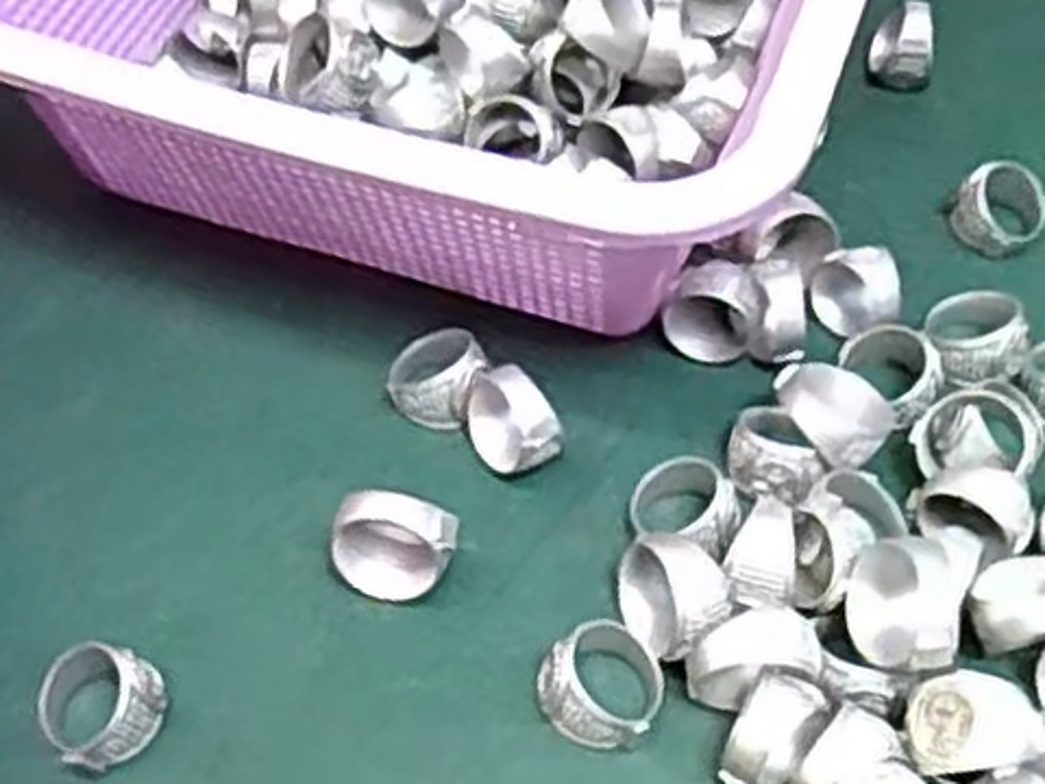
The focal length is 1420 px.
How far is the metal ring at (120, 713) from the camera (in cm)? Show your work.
Endpoints: (101, 641), (101, 776)
True size ≈ 2.9 cm
Size in pixels = 776 - 641 = 135 px
Depth = focal length * true size / size in pixels = 1420 * 2.9 / 135 = 30.5 cm
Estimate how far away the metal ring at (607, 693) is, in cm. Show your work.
Endpoints: (603, 618), (603, 751)
True size ≈ 2.9 cm
Size in pixels = 751 - 618 = 133 px
Depth = focal length * true size / size in pixels = 1420 * 2.9 / 133 = 31.0 cm
